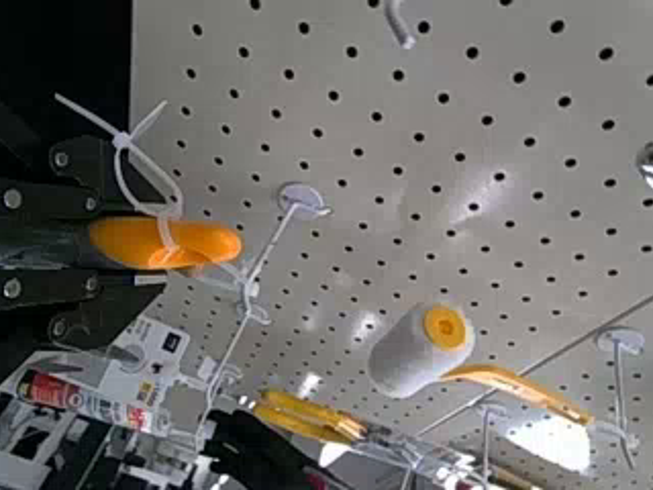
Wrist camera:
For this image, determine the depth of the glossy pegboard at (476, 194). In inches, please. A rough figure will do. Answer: 11 inches
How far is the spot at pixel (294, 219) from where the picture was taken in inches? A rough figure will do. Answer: 14 inches
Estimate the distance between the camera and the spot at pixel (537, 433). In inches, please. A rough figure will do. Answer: 20 inches
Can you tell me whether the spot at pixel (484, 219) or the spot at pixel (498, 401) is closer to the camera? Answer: the spot at pixel (484, 219)
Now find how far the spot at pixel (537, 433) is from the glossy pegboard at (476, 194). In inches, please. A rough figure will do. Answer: 14 inches
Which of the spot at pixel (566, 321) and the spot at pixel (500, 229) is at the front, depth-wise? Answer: the spot at pixel (500, 229)
